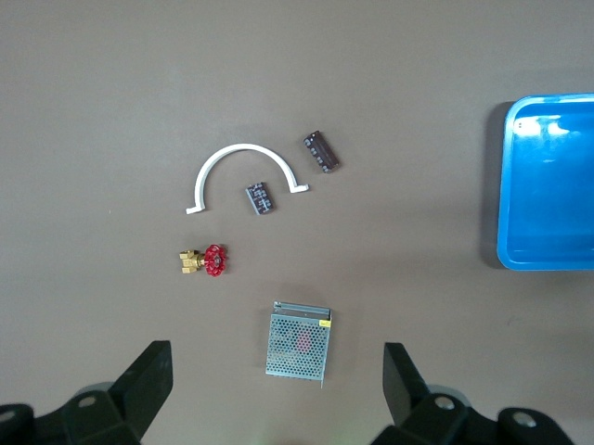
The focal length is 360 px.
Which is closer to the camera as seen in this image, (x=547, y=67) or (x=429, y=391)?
(x=429, y=391)

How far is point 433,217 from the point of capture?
0.583 metres

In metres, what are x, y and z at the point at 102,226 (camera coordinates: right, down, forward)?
(-0.340, 0.000, 0.615)

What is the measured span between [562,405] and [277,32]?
2.588 feet

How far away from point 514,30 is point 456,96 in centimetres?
12.4

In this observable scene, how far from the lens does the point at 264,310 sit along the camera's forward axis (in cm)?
62.5

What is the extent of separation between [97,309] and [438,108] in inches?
26.45

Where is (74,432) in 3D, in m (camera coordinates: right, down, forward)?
(-0.057, 0.052, 0.091)

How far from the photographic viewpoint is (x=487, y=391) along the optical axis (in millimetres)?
628

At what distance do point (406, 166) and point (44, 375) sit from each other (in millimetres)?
756

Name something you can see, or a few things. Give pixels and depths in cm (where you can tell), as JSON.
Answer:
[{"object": "capacitor", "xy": [320, 151], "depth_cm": 55.2}, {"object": "thin white half-ring", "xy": [243, 149]}, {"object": "small dark ribbed cylinder", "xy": [261, 198], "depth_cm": 56.7}, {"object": "red-wheeled brass valve", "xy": [206, 260], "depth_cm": 57.4}]

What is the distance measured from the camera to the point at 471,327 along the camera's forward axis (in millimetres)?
611

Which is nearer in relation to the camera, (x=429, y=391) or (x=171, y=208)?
(x=429, y=391)

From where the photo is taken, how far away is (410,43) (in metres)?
0.541

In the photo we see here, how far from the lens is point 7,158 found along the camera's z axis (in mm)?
603

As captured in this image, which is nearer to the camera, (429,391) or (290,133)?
(429,391)

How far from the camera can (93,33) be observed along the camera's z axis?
0.563 metres

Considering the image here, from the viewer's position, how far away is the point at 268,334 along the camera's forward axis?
633 millimetres
